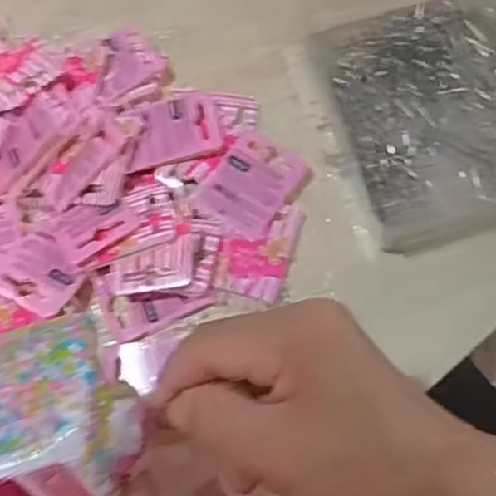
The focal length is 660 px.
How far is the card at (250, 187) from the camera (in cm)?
40.5
